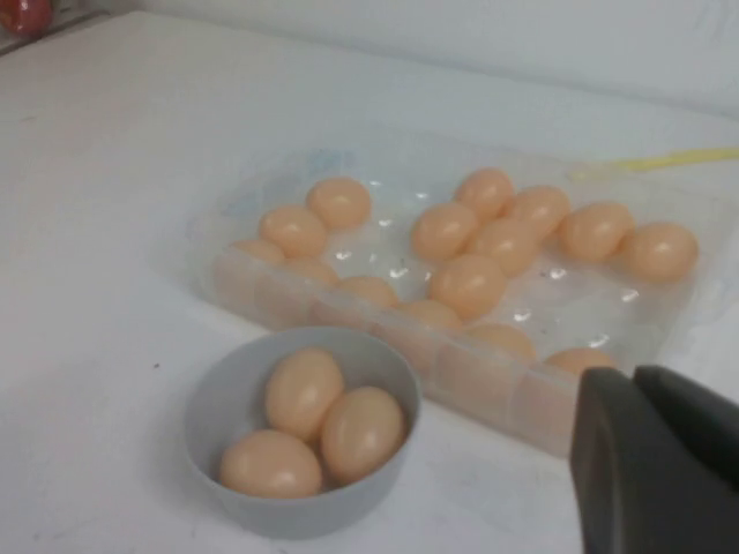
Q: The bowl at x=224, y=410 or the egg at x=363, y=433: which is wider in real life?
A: the bowl
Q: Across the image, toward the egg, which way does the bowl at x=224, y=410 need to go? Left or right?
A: right
